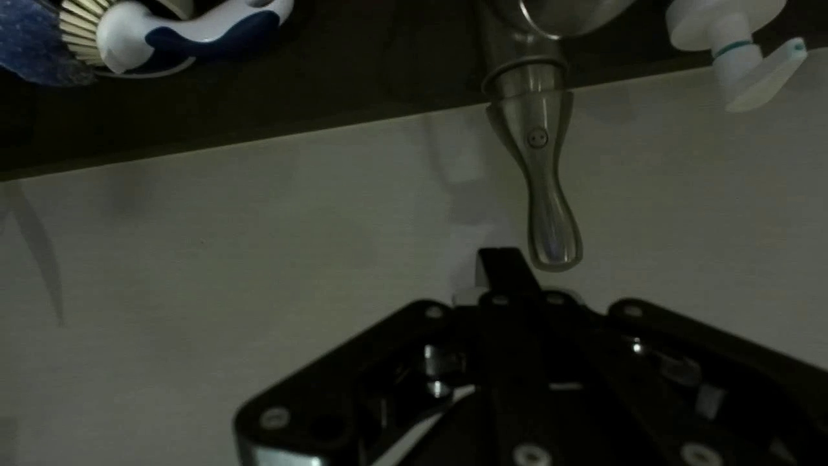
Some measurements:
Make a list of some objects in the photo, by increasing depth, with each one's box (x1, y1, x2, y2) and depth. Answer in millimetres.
- metal faucet: [479, 0, 635, 271], 252 mm
- white soap dispenser pump: [666, 0, 807, 112], 255 mm
- blue scrubbing sponge: [0, 0, 95, 87], 322 mm
- white blue dish brush: [60, 0, 294, 74], 325 mm

